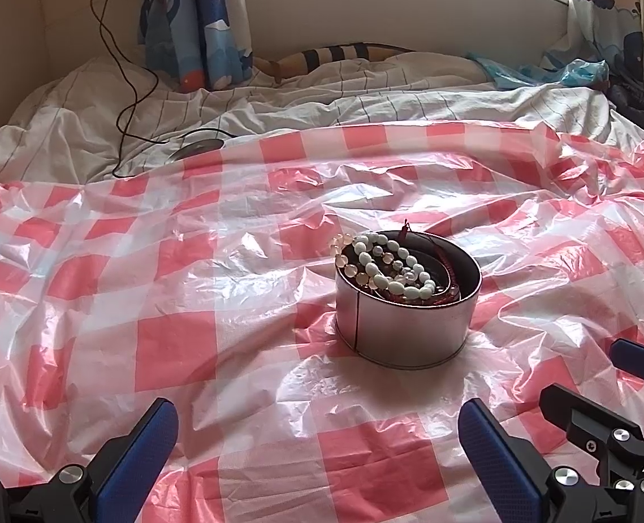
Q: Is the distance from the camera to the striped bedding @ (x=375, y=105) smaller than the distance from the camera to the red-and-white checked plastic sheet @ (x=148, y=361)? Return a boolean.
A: False
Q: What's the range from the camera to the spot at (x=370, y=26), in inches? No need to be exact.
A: 34 inches.
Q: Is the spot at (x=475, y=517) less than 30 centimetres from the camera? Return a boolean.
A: True
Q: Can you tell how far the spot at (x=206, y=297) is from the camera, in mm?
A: 241 millimetres.
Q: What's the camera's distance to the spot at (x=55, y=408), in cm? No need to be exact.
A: 17 centimetres.
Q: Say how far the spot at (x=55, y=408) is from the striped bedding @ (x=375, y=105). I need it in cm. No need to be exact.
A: 67 centimetres.
